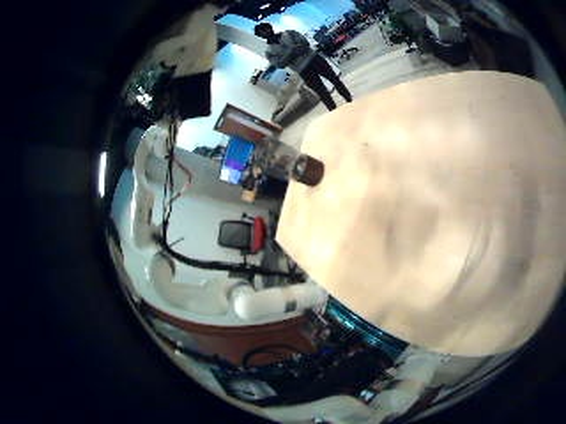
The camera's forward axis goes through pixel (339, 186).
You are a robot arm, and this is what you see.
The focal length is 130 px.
Give the depth of the spot at 244,82 relative to the camera. (Unit: mm) A rough figure will do. Just the number. 2733
How much larger is the depth of the spot at 289,133 than that of the spot at 329,255 (mm)? A rough figure will do. Just the number. 2831
Please report the distance between the lens and the spot at 448,168. (Unit: mm) A rough figure will do. Just the number. 236
Tell me if the spot at 333,283 is nearer to the camera than 800mm. yes
